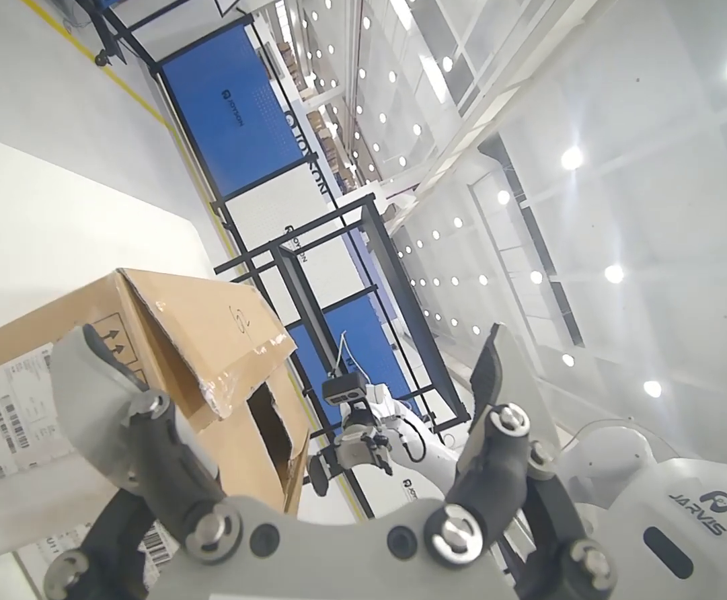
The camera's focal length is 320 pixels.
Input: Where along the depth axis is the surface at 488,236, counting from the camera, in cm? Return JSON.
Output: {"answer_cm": 539.9}
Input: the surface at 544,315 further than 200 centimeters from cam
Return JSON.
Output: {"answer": true}
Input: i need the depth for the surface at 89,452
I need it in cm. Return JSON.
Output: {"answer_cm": 7.1}
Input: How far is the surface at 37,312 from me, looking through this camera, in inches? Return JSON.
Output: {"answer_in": 7.0}
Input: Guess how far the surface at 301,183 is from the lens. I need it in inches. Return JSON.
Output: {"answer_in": 123.0}
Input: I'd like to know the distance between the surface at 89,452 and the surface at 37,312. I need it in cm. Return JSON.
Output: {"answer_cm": 17.7}
